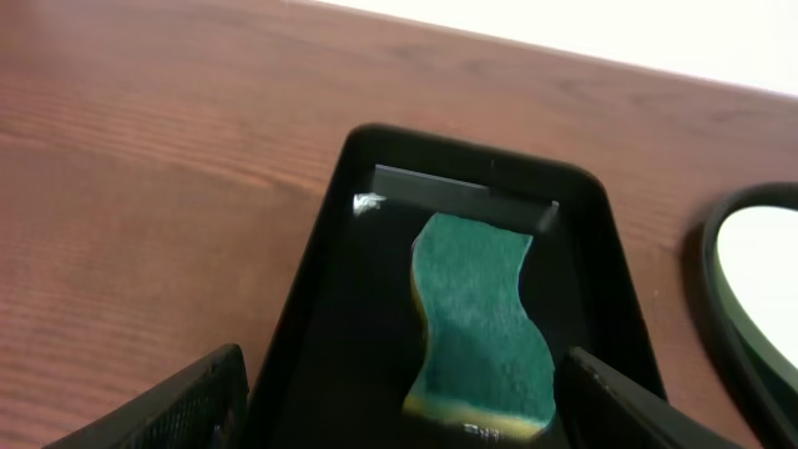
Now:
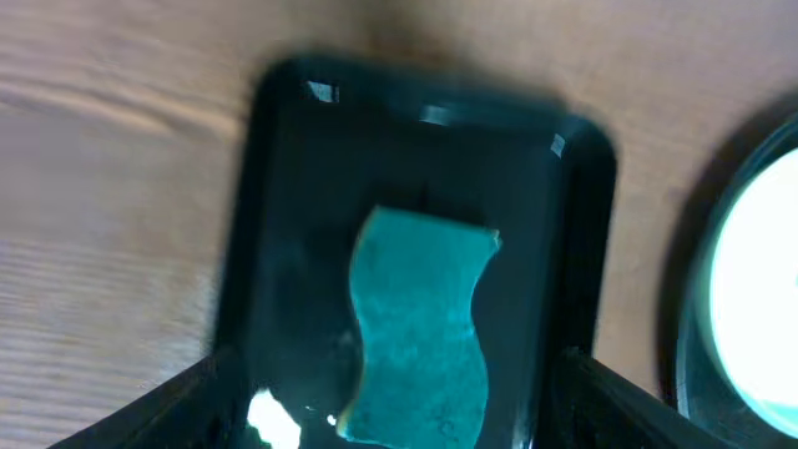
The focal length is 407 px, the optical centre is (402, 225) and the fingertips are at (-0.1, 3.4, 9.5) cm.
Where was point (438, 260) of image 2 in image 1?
[484, 248]
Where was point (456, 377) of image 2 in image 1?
[518, 341]
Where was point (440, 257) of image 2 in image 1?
[486, 246]
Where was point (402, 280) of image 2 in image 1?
[456, 259]
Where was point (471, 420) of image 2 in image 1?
[543, 387]
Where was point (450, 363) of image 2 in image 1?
[510, 328]
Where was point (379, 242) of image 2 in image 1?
[435, 233]
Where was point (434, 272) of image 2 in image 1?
[483, 256]
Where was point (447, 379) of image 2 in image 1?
[510, 341]
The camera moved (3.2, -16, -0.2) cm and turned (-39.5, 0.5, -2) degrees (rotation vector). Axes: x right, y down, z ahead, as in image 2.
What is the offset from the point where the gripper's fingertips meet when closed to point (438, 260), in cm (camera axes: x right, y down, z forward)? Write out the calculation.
Match in image 1: (484, 248)
Lens distortion: small
Without the rotation = (484, 248) rotated by (39.5, -0.5, 2) degrees = (504, -69)
Shift in y = -69 - 260 = -329 px
Pixels from centre = -69 - 225 = -294 px
Depth = (focal length * move down - pixels from centre * move ahead) / shift = (407 * (-16) - (-294) * (-0.2)) / (-329) = (-6512 - 58.8) / (-329) = -6570.8 / (-329) = 20.0 cm
Right of the camera = (x - centre x) * depth / focal length = (438 - 402) * 20.0 / 407 = 1.8 cm
Down from the camera = (y - centre y) * depth / focal length = (260 - 225) * 20.0 / 407 = 1.7 cm
From the fingertips = (right, down, depth) - fingertips = (1.8, 1.7, 20.0) - (-0.1, 3.4, 9.5) = (1.9, -1.7, 10.5) cm
Between the fingers? no
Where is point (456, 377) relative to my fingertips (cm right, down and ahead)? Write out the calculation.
Match in image 1: (518, 341)
Lens distortion: small
Without the rotation = (518, 341) rotated by (39.5, -0.5, 2) degrees = (520, 52)
Shift in y = 52 - 377 = -325 px
Pixels from centre = 52 - 225 = -173 px
Depth = (focal length * move down - pixels from centre * move ahead) / shift = (407 * (-16) - (-173) * (-0.2)) / (-325) = (-6512 - 34.6) / (-325) = -6546.6 / (-325) = 20.1 cm
Right of the camera = (x - centre x) * depth / focal length = (456 - 402) * 20.1 / 407 = 2.7 cm
Down from the camera = (y - centre y) * depth / focal length = (377 - 225) * 20.1 / 407 = 7.5 cm
From the fingertips = (right, down, depth) - fingertips = (2.7, 7.5, 20.1) - (-0.1, 3.4, 9.5) = (2.8, 4.1, 10.6) cm
Between the fingers? no
